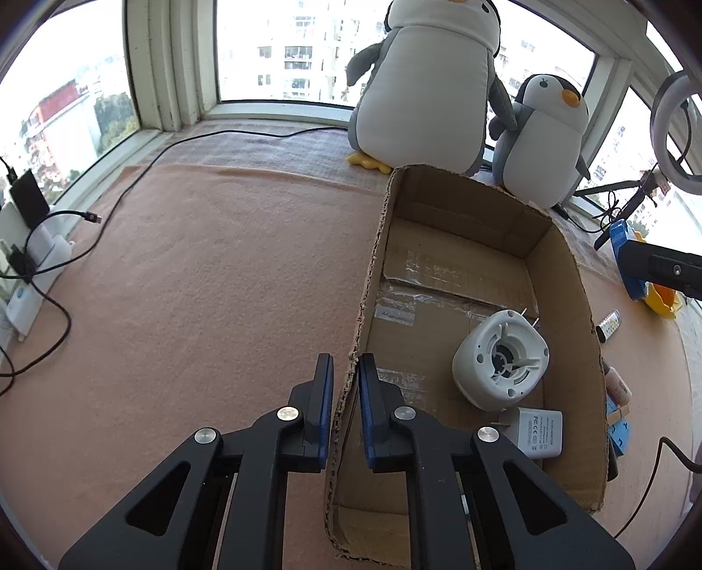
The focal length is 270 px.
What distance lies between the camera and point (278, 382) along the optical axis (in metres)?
0.158

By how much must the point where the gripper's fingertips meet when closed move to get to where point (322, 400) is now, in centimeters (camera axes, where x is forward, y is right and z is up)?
(-4.6, -0.8, -0.1)

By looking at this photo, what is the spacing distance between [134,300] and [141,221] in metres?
0.107

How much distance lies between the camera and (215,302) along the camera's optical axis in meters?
0.183

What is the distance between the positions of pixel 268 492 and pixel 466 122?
1.139 ft

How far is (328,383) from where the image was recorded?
0.312 ft

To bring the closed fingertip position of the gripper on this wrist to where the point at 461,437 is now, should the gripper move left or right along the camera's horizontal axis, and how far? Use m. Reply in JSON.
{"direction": "right", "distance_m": 0.035}

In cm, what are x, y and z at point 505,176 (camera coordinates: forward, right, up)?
(30.5, 22.1, 16.1)

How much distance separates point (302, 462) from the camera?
6.4cm

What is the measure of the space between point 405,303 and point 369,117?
0.225 meters

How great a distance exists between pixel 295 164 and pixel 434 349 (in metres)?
0.262

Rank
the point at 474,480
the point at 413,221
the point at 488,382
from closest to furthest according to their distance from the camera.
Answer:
the point at 474,480 → the point at 488,382 → the point at 413,221

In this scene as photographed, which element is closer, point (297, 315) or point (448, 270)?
point (297, 315)

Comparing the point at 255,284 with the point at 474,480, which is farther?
the point at 255,284

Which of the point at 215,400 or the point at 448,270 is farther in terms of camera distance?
the point at 448,270

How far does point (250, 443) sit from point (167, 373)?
128 millimetres

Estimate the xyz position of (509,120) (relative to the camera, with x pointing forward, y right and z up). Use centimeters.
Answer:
(24.2, 20.4, 21.5)

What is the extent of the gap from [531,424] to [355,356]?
12.8 cm

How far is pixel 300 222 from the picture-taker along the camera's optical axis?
23.8 centimetres

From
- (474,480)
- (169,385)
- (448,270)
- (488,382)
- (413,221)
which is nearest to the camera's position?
(474,480)

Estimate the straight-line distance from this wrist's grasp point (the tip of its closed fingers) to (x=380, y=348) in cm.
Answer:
4.9

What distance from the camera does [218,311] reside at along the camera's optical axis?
180 mm

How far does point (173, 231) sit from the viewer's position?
0.714 ft

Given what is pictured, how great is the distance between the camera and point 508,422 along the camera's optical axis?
13.4cm

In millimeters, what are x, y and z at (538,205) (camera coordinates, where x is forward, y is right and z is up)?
(308, 281, 127)

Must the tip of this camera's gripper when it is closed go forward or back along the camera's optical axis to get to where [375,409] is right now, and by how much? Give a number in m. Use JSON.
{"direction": "back", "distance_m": 0.050}

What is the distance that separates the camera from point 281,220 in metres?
0.238
